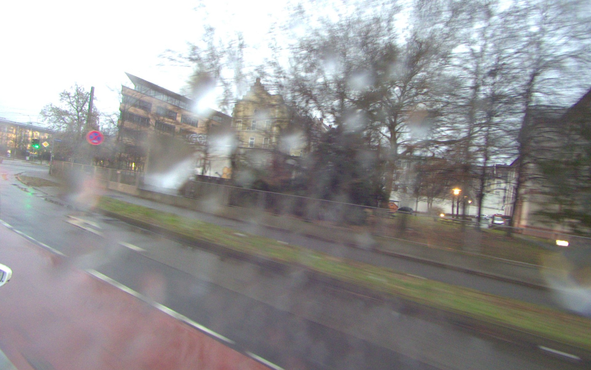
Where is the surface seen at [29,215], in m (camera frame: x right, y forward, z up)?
(-7.13, 8.11, -0.58)

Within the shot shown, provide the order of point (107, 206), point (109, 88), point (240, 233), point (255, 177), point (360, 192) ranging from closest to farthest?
point (240, 233) → point (107, 206) → point (109, 88) → point (255, 177) → point (360, 192)

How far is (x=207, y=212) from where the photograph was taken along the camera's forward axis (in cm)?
1364

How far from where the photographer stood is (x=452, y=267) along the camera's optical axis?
7.98 m

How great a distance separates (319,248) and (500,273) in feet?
14.6

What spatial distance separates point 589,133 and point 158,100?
1448 centimetres

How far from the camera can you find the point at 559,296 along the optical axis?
21.0 ft

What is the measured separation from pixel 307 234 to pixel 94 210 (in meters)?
7.68

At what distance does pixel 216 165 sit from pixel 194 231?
24890 millimetres

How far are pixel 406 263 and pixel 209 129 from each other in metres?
12.0

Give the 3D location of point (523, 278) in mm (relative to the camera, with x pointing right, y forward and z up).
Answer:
(5335, 7151, -1921)

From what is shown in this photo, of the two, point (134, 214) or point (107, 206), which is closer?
point (134, 214)

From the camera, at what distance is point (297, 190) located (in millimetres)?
19979

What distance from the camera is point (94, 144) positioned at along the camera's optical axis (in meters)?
13.3

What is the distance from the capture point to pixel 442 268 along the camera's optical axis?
783 cm

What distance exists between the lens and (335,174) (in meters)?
17.9

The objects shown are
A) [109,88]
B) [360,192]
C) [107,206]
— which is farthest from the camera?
[360,192]

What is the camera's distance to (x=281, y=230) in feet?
35.8

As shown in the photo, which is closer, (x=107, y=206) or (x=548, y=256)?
(x=107, y=206)

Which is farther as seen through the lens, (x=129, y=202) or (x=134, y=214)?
(x=129, y=202)

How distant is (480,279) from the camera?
280 inches

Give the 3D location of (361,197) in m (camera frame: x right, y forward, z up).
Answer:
(3.95, 18.53, -0.25)

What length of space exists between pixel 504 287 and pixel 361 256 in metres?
3.17
